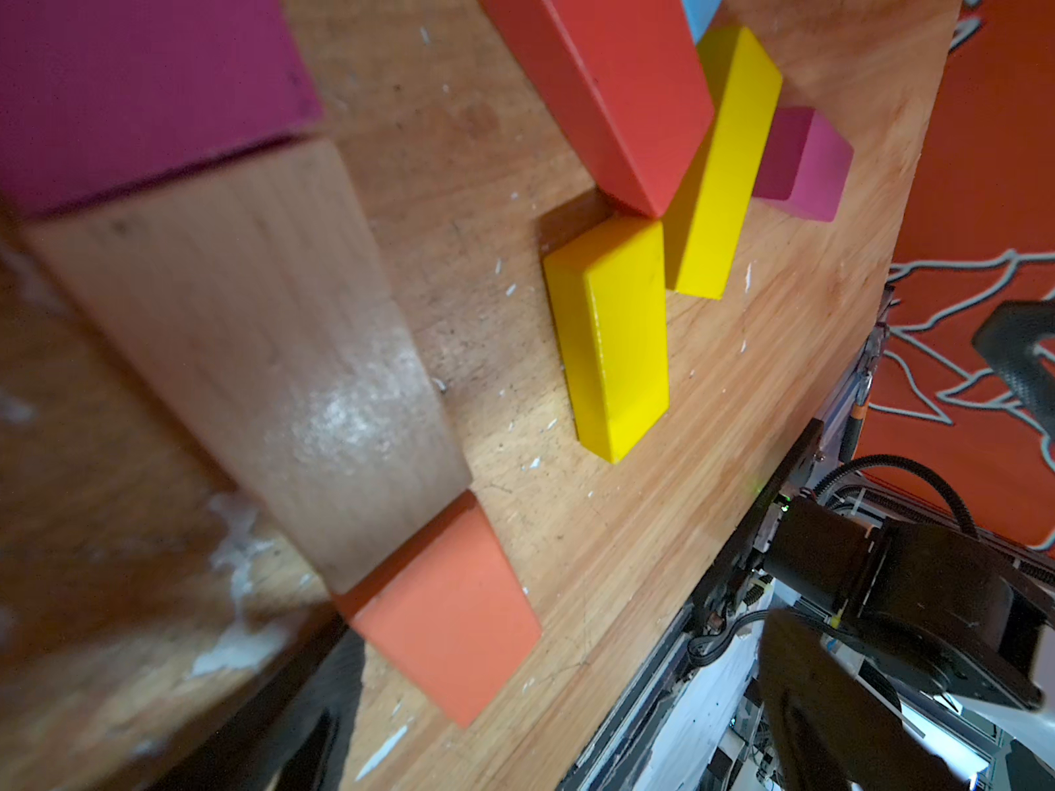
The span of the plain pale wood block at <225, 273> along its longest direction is 5.8 centimeters.
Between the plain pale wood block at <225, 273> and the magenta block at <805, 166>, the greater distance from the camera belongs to the magenta block.
